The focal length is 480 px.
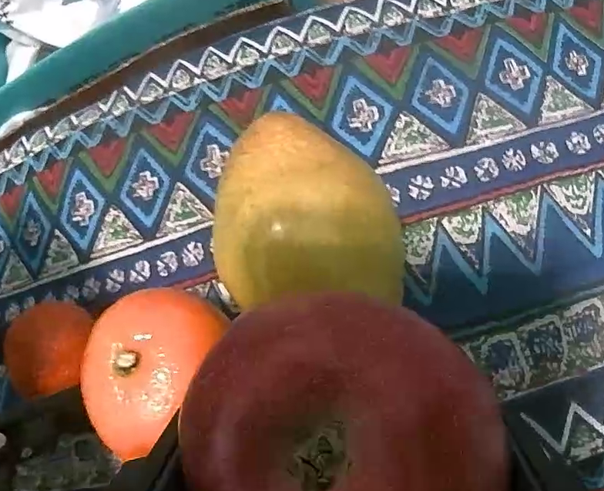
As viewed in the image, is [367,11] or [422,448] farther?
[367,11]

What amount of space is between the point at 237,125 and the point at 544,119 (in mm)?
140

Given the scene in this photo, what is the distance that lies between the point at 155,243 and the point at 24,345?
0.076m

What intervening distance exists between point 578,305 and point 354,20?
166 mm

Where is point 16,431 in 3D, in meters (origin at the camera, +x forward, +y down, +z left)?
(0.137, 0.061, 0.103)

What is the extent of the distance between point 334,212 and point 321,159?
0.057 feet

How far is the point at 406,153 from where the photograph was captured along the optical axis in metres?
0.198

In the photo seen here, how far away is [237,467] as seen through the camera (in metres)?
0.072

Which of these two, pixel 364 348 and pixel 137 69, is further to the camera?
pixel 137 69

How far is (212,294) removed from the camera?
19.8 centimetres

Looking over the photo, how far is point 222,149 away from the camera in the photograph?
0.219 m

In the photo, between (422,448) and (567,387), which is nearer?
(422,448)

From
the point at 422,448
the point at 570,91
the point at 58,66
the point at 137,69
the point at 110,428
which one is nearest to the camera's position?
the point at 422,448

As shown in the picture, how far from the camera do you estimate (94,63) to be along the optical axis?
36.0cm

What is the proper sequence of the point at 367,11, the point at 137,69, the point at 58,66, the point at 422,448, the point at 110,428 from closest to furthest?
the point at 422,448, the point at 110,428, the point at 367,11, the point at 58,66, the point at 137,69

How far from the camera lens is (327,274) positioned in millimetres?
135

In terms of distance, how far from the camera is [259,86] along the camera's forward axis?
21.9 centimetres

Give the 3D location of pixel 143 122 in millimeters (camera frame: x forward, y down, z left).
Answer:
(226, -63, 80)

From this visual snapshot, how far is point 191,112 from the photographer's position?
0.223 m

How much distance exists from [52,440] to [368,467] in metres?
0.138

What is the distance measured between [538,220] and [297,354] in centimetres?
13.7

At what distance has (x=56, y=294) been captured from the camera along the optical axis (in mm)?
217

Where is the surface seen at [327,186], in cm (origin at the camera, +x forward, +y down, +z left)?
(13.6, -1.7, -0.7)
